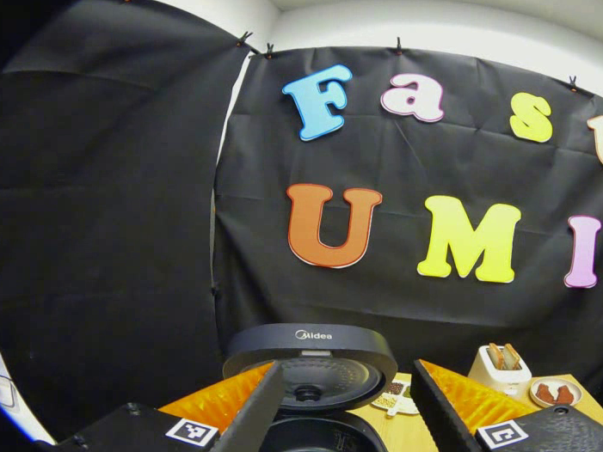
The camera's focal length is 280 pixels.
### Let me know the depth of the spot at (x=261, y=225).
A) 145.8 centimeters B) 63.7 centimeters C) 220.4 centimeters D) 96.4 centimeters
D) 96.4 centimeters

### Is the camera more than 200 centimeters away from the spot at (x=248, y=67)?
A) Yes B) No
B) No

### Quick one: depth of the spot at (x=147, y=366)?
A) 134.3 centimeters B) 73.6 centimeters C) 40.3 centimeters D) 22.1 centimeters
B) 73.6 centimeters

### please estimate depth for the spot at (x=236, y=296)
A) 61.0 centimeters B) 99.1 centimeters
B) 99.1 centimeters

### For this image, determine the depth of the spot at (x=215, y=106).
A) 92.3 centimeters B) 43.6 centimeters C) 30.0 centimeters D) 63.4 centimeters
A) 92.3 centimeters

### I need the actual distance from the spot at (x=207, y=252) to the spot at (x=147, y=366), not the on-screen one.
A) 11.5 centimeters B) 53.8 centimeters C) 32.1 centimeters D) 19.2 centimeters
B) 53.8 centimeters

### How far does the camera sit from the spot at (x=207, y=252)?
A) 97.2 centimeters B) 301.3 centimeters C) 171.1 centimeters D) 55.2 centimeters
A) 97.2 centimeters

